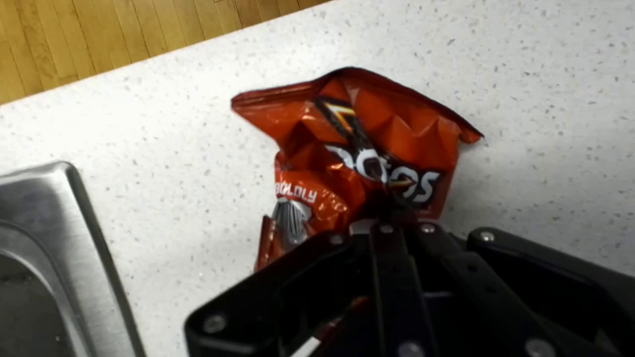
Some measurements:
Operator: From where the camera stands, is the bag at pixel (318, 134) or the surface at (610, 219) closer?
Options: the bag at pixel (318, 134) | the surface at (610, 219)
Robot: the bag at pixel (318, 134)
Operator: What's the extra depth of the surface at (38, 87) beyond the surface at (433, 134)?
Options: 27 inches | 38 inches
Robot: 38 inches
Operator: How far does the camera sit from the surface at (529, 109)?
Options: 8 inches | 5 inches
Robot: 8 inches
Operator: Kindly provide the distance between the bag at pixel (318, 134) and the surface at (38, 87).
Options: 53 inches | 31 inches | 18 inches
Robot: 53 inches
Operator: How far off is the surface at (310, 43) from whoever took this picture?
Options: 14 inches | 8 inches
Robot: 8 inches
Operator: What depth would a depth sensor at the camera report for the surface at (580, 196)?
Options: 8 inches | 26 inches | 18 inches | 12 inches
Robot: 8 inches
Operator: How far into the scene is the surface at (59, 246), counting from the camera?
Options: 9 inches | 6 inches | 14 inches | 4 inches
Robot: 9 inches
